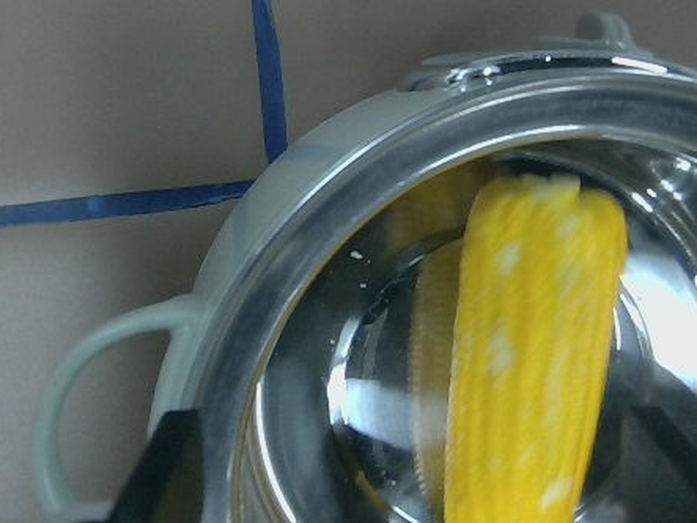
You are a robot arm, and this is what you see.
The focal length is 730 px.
[request] Is the corn seen at [543, 254] positioned to the left or right of the gripper in this frame? Return JSON.
[reply] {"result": "right"}
[request] How far forward must the end effector still travel before its fingertips draw even with the corn seen at [543, 254] (centimetres)? Round it. Return JSON.
[reply] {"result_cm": 7}
